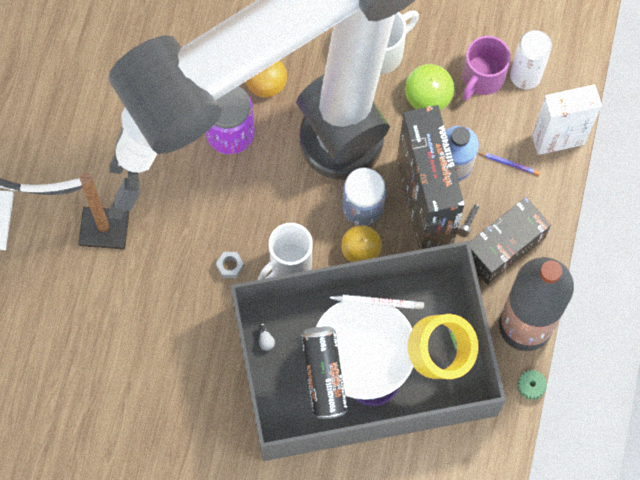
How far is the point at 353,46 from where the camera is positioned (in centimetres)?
245.4

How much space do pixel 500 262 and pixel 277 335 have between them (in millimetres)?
377

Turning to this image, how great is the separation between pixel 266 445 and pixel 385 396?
236 mm

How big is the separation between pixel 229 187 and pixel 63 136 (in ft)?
0.961

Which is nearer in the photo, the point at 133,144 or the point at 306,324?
the point at 133,144

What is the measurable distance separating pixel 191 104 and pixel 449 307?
29.11 inches

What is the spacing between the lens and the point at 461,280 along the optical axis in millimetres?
2807

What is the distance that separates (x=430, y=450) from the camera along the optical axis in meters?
2.726

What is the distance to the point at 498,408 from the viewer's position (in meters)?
2.681

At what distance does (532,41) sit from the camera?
2.793 metres

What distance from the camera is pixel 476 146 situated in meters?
2.778

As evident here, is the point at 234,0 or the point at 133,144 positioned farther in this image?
the point at 234,0

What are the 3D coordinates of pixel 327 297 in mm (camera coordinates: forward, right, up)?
(2797, 12, -93)

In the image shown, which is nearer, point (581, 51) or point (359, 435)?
point (359, 435)

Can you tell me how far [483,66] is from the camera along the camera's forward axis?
292.0cm

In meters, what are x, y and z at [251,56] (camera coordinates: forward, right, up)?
(2.255, -0.090, 0.240)

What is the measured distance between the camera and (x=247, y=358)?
2645 mm
